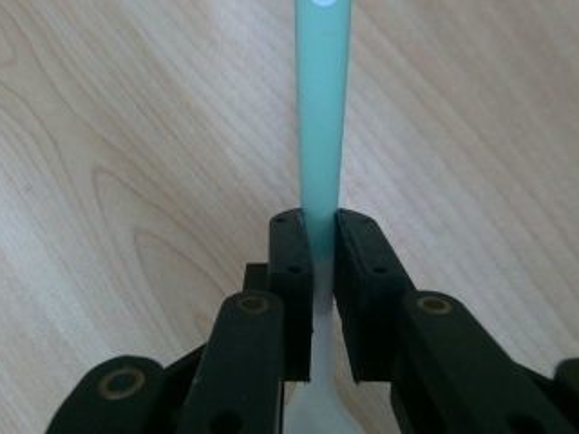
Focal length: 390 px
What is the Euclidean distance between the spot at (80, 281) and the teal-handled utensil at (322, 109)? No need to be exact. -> 118 millimeters.
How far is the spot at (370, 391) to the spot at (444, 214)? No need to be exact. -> 71 millimeters.
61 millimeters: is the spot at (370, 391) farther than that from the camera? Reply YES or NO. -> YES.
